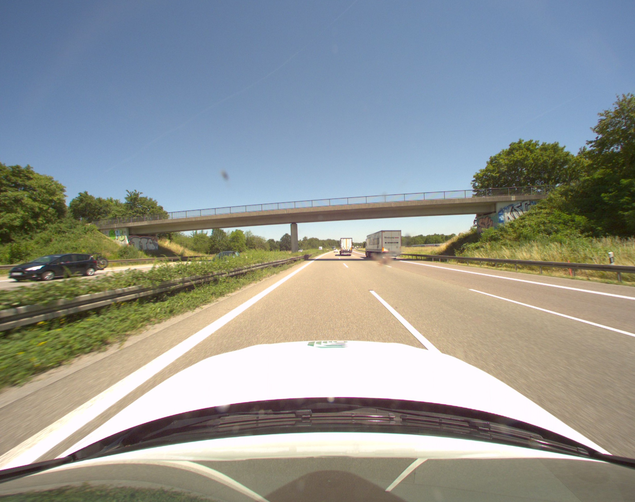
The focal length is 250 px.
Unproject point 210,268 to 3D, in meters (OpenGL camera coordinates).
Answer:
(-3.97, -0.63, -9.30)

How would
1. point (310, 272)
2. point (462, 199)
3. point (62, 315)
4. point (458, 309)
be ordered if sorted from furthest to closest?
point (462, 199), point (310, 272), point (458, 309), point (62, 315)

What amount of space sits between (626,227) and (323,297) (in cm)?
2735

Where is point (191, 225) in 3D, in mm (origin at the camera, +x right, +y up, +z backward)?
(-19480, 3950, -38728)

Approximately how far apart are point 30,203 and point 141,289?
44.6 m

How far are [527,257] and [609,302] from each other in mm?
13870

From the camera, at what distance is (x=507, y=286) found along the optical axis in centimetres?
970

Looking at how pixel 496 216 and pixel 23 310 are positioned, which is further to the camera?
pixel 496 216

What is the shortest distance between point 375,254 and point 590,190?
76.4 feet

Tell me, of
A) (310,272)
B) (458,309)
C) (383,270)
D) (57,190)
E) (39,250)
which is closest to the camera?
(458,309)

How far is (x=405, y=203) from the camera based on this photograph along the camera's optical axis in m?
30.4

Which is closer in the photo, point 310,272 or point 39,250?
point 310,272

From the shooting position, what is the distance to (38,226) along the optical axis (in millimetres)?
35232

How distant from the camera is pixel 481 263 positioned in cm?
2078

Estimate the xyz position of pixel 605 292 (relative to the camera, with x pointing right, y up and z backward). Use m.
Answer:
(10.00, -1.42, -8.27)

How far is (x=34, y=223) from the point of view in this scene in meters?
34.3

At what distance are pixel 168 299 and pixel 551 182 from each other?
46087 mm

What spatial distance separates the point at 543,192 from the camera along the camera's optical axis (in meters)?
33.6

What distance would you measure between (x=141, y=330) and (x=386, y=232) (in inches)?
1151

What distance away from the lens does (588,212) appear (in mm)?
21608

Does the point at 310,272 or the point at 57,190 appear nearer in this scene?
the point at 310,272

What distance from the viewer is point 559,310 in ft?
19.1

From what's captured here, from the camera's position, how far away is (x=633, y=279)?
11.4 m
